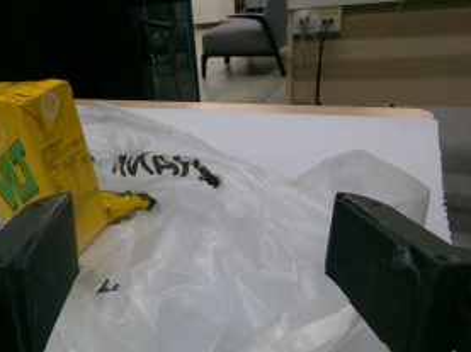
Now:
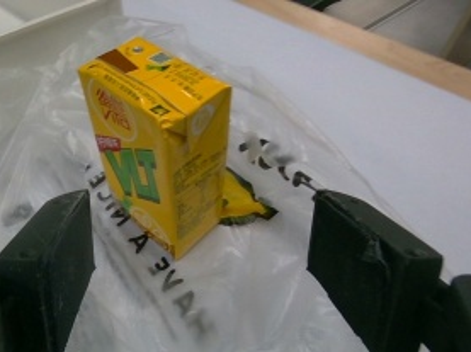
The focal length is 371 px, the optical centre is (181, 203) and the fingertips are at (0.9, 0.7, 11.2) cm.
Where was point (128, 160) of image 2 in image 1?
[5, 169]
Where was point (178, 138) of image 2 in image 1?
[34, 119]
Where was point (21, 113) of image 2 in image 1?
out of view
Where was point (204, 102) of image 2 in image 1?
[48, 90]
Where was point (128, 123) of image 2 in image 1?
out of view
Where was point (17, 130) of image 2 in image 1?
out of view
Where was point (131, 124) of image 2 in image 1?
out of view
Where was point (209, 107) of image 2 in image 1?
[54, 96]
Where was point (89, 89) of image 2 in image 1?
out of view
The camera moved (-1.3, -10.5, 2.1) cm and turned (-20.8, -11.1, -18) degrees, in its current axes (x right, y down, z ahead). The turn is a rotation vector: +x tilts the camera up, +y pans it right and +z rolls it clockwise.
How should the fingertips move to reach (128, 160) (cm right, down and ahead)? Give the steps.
Match in image 1: (5, 169)
Lens distortion: small
With the camera's turn undone = (5, 169) rotated by (20.8, 11.1, 18) degrees = (111, -16)
Disparity in y = -16 - 160 = -176 px
Pixels from centre = -16 - 203 = -219 px
Depth = (focal length × move down - pixels from centre × move ahead) / disparity = (371 × (-10.5) - (-219) × 2.1) / (-176) = (-3895.5 - (-459.9)) / (-176) = -3435.6 / (-176) = 19.5 cm
Right of the camera = (x - centre x) × depth / focal length = (128 - 181) × 19.5 / 371 = -2.8 cm
Down from the camera = (y - centre y) × depth / focal length = (160 - 203) × 19.5 / 371 = -2.3 cm
Offset = (right, down, depth) - fingertips = (-2.8, -2.3, 19.5) - (0.9, 0.7, 11.2) = (-3.7, -3.0, 8.3) cm
If I closed now, would that point be between the fingertips? no
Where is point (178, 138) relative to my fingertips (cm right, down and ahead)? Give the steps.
Match in image 1: (34, 119)
Lens distortion: small
With the camera's turn undone = (34, 119) rotated by (20.8, 11.1, 18) degrees = (152, -70)
Disparity in y = -70 - 138 = -208 px
Pixels from centre = -70 - 203 = -273 px
Depth = (focal length × move down - pixels from centre × move ahead) / disparity = (371 × (-10.5) - (-273) × 2.1) / (-208) = (-3895.5 - (-573.3)) / (-208) = -3322.2 / (-208) = 16.0 cm
Right of the camera = (x - centre x) × depth / focal length = (178 - 181) × 16.0 / 371 = -0.1 cm
Down from the camera = (y - centre y) × depth / focal length = (138 - 203) × 16.0 / 371 = -2.8 cm
Offset = (right, down, depth) - fingertips = (-0.1, -2.8, 16.0) - (0.9, 0.7, 11.2) = (-1.0, -3.5, 4.8) cm
If I closed now, would that point be between the fingertips? no
